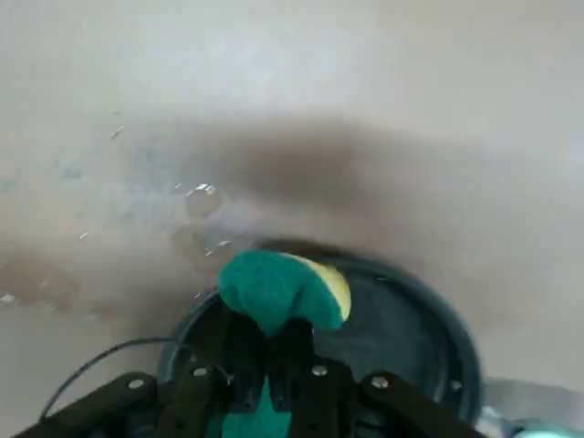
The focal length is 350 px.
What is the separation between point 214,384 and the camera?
0.096 m

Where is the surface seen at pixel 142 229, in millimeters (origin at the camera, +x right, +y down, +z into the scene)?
(-77, 3, 178)

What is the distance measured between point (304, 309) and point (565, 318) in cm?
16.3

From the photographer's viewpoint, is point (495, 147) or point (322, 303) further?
point (495, 147)

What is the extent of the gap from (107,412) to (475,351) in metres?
0.170

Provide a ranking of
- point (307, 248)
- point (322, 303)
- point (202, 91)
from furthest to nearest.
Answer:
point (307, 248) → point (202, 91) → point (322, 303)

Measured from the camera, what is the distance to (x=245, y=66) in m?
0.158

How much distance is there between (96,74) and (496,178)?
0.642ft

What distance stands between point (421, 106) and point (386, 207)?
0.050m

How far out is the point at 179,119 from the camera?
6.44 inches

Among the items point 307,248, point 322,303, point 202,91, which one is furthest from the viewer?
point 307,248

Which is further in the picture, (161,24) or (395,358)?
(395,358)

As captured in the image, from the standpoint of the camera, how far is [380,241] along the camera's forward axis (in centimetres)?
18.3

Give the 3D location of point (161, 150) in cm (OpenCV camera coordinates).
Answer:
(-6.4, -3.5, 16.7)

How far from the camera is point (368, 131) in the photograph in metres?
0.167

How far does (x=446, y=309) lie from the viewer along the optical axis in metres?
0.178

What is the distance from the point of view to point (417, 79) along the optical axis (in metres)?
0.161

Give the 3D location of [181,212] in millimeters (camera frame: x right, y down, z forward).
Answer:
(-57, -5, 176)

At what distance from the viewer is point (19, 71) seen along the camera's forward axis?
15.6cm

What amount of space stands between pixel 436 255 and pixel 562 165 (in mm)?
75

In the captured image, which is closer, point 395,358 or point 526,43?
point 526,43

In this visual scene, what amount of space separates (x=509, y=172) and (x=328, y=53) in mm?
106

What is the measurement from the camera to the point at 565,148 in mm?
171
